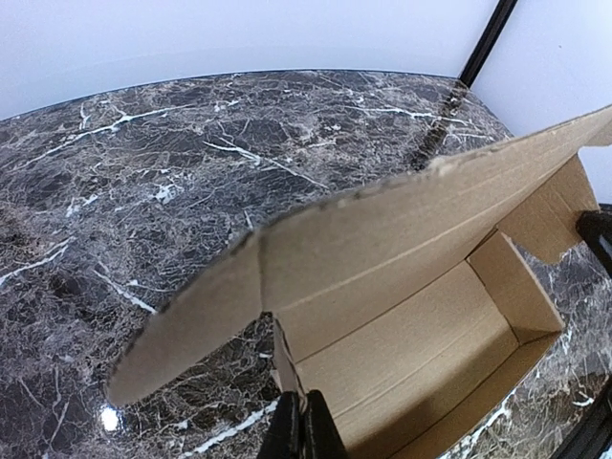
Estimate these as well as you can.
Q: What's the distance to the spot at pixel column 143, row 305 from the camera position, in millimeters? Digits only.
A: 276
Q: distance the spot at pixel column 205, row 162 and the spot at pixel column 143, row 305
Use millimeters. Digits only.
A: 190
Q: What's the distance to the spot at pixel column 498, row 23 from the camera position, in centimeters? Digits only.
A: 58.4
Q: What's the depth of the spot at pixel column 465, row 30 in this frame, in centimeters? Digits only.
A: 61.2
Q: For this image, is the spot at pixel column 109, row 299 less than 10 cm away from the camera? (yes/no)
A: no
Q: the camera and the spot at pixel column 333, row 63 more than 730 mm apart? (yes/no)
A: no
